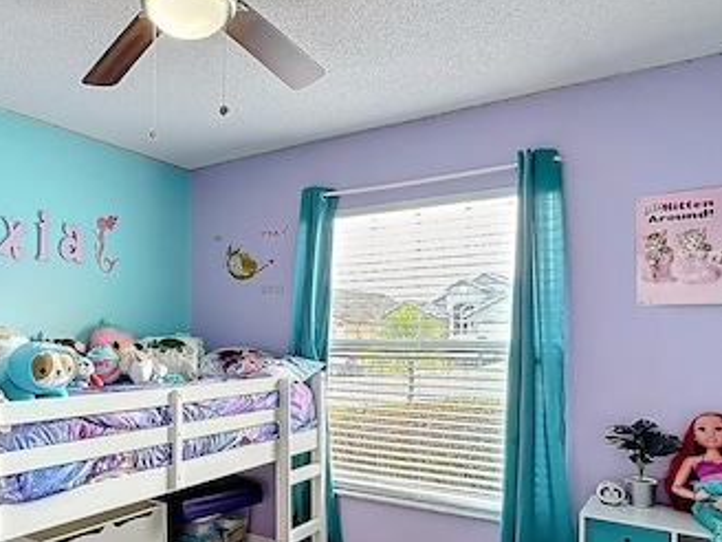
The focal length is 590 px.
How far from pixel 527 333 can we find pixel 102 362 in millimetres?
1897

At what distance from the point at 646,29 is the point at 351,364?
1.89 m

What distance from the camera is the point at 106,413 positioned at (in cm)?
194

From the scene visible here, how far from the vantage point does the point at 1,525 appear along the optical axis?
1.52 meters

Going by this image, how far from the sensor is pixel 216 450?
248 cm

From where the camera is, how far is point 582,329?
2.82 m

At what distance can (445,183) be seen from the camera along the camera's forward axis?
3.15 m

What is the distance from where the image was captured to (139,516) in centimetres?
269

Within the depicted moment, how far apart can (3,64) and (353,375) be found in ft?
7.27

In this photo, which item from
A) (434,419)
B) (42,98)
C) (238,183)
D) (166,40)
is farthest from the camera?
(238,183)

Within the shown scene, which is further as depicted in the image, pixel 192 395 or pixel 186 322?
pixel 186 322

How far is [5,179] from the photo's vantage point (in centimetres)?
265

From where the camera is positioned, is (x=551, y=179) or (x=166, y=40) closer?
(x=166, y=40)

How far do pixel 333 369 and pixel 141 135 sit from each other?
5.44 feet

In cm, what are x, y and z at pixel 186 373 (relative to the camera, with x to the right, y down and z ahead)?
(-91, 53, 290)

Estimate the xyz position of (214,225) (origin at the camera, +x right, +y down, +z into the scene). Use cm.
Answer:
(-96, -28, 374)

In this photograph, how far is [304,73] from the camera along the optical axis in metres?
1.91

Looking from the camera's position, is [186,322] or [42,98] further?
[186,322]

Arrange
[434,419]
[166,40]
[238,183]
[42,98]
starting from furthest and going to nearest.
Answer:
[238,183] > [434,419] > [42,98] > [166,40]

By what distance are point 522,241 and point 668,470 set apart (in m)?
1.10

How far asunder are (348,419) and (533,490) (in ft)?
3.25

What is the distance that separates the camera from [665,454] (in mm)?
2574

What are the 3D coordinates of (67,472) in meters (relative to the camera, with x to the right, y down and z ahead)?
(-0.97, 0.67, 1.76)
